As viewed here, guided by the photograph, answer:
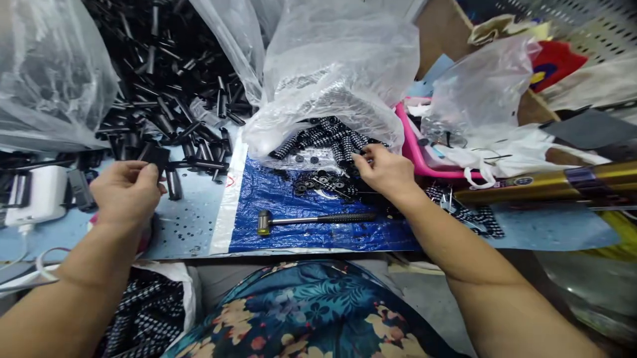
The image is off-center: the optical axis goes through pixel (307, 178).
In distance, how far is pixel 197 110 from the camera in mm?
424

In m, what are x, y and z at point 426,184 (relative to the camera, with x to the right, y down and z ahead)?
(0.298, 0.019, 0.387)

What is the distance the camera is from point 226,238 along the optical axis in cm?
30.6

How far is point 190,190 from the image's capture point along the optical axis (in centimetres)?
34.8

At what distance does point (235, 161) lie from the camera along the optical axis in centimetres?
37.4

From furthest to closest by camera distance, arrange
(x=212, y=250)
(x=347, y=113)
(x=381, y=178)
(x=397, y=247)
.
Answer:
(x=397, y=247) → (x=212, y=250) → (x=381, y=178) → (x=347, y=113)

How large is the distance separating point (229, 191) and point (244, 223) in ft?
0.321

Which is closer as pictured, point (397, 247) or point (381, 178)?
point (381, 178)

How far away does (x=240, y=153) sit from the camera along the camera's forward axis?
1.249ft

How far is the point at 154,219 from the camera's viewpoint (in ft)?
1.038

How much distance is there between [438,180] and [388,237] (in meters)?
0.228

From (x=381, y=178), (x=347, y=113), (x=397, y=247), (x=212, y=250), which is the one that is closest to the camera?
(x=347, y=113)

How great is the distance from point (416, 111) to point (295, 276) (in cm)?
58.6

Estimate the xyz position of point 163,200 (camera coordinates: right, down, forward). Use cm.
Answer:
(-30.8, 6.3, 33.2)

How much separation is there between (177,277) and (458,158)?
62.5 centimetres

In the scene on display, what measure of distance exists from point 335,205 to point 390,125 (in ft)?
0.760

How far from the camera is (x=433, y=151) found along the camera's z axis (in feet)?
1.128

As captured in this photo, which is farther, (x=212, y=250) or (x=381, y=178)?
(x=212, y=250)

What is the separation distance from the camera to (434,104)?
403 millimetres

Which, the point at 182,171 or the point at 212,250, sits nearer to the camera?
the point at 212,250

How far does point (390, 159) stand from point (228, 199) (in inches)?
13.10

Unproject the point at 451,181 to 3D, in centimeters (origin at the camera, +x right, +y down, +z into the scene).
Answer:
(36.4, 1.0, 39.2)

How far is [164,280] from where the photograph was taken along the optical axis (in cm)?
33.3
